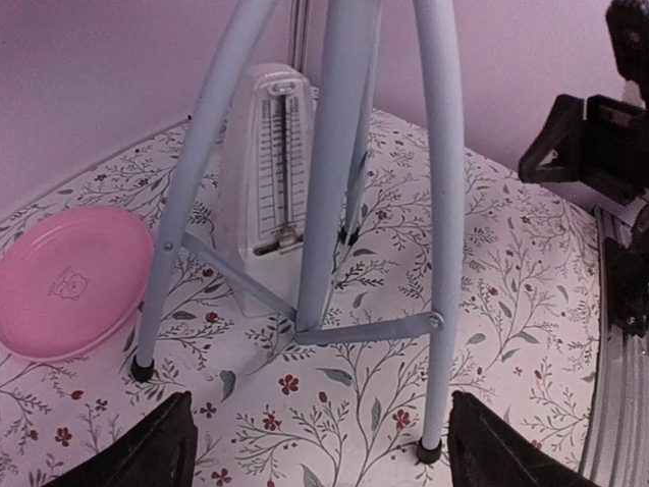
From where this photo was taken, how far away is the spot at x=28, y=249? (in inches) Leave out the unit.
11.5
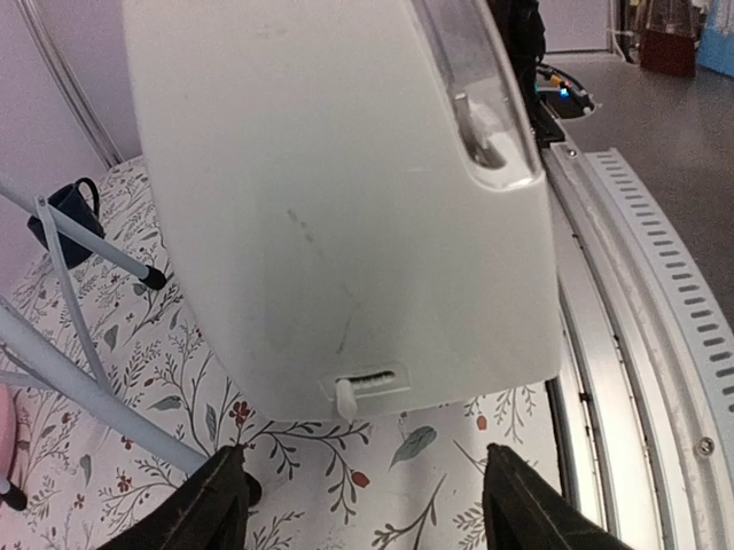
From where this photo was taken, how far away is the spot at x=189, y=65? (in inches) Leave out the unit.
2.5
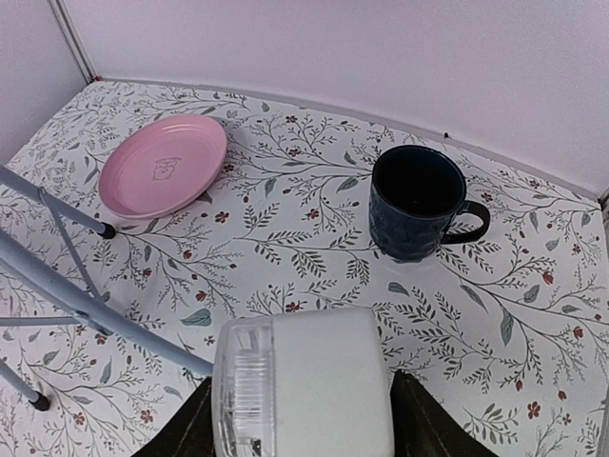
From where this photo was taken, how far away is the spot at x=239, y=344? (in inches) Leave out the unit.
2.8
